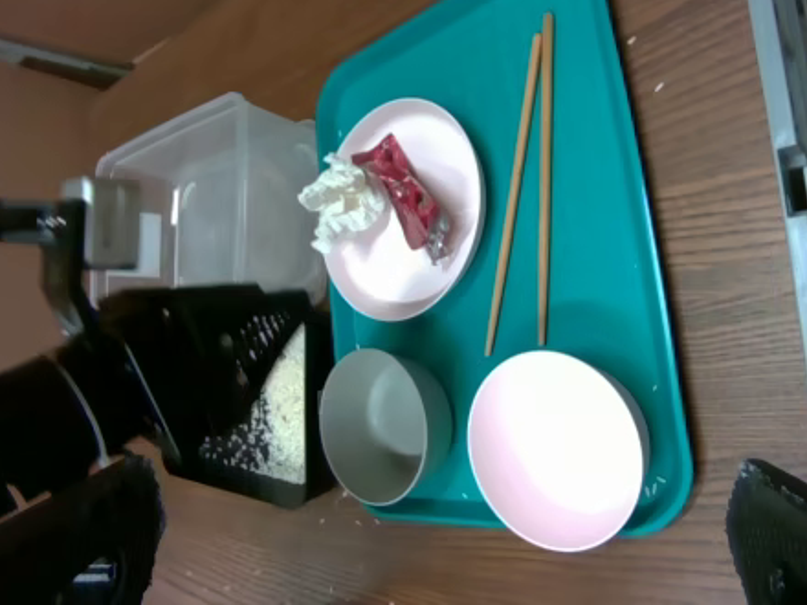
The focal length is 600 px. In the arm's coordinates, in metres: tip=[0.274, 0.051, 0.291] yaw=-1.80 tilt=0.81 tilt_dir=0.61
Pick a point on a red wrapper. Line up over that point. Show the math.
Red wrapper: at (384, 162)
Going straight down, the gripper lands at: (775, 371)
Offset right in the picture: about -0.289 m
Offset up in the picture: about 0.162 m
Picture right, in the arm's axes = (cos(yaw), sin(yaw)) = (cos(-1.80), sin(-1.80)) = (-0.227, -0.974)
Picture up, in the arm's axes = (-sin(yaw), cos(yaw)) = (0.974, -0.227)
Move = offset right * picture right + offset up * picture up = -0.289 * (-0.227, -0.974) + 0.162 * (0.974, -0.227) = (0.223, 0.245) m
Goal = tip + move = (0.274, 0.051) + (0.223, 0.245) = (0.497, 0.296) m
Length of the move = sqrt(0.223^2 + 0.245^2) = 0.331 m
Lined up to begin with (within 0.02 m)? 0.331 >= 0.02, so no
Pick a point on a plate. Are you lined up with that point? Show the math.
Plate: at (387, 277)
Going straight down, the gripper lands at: (775, 371)
Offset right in the picture: about -0.296 m
Offset up in the picture: about 0.063 m
Picture right, in the arm's axes = (cos(yaw), sin(yaw)) = (cos(-1.80), sin(-1.80)) = (-0.227, -0.974)
Picture up, in the arm's axes = (-sin(yaw), cos(yaw)) = (0.974, -0.227)
Move = offset right * picture right + offset up * picture up = -0.296 * (-0.227, -0.974) + 0.063 * (0.974, -0.227) = (0.129, 0.274) m
Goal = tip + move = (0.274, 0.051) + (0.129, 0.274) = (0.403, 0.325) m
Length of the move = sqrt(0.129^2 + 0.274^2) = 0.303 m
Lined up (within 0.02 m)? 0.303 >= 0.02, so no
